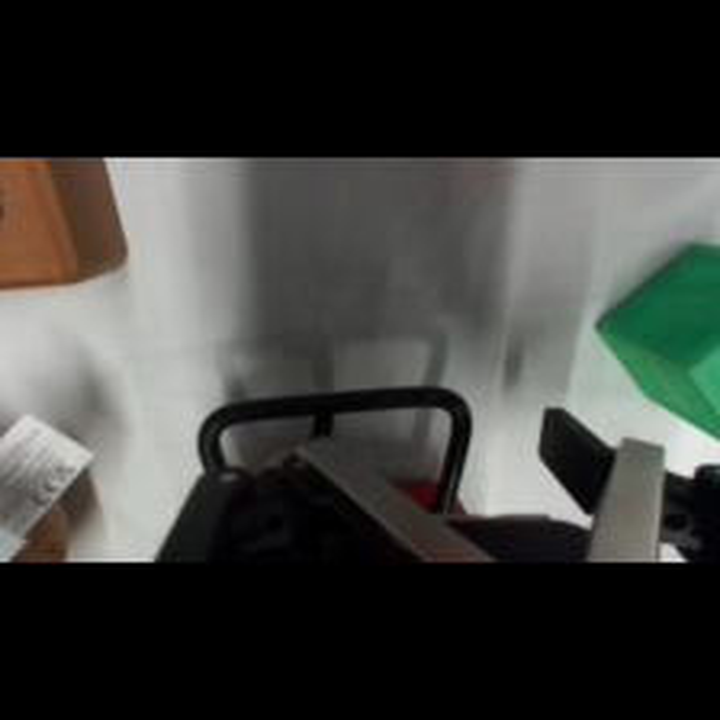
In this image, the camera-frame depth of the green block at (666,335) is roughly 0.156 m.
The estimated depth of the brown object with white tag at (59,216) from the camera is 0.119 m.
